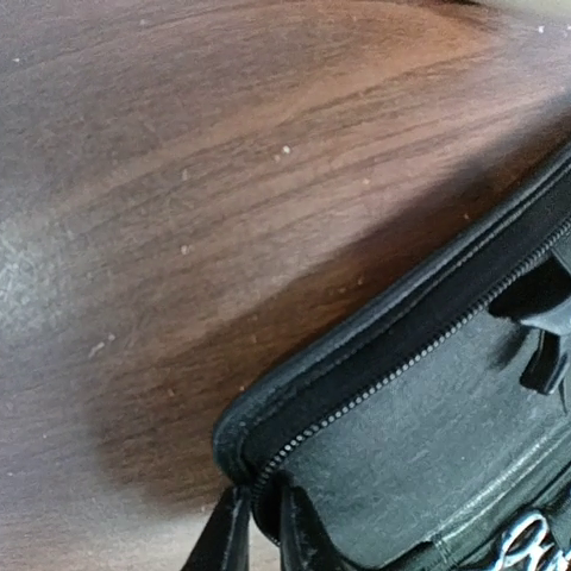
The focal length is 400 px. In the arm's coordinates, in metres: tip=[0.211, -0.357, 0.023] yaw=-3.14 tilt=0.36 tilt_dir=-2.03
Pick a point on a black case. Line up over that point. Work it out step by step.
Black case: at (450, 411)
Going straight down, the gripper lands at: (265, 504)
Gap right in the picture ≈ 0.058 m
Gap up in the picture ≈ 0.017 m
Picture right, in the arm's axes = (cos(yaw), sin(yaw)) = (cos(-3.14), sin(-3.14)) = (-1.000, -0.002)
Picture up, in the arm's axes = (-sin(yaw), cos(yaw)) = (0.002, -1.000)
Move = gap right × picture right + gap up × picture up = 0.058 × (-1.000, -0.002) + 0.017 × (0.002, -1.000) = (-0.058, -0.017) m
Target = tip + move = (0.211, -0.357) + (-0.058, -0.017) = (0.153, -0.374) m
Distance to move = √((-0.058)² + (-0.017)²) = 0.060 m
Lined up before moving (within 0.02 m)? 0.060 ≥ 0.02, so no
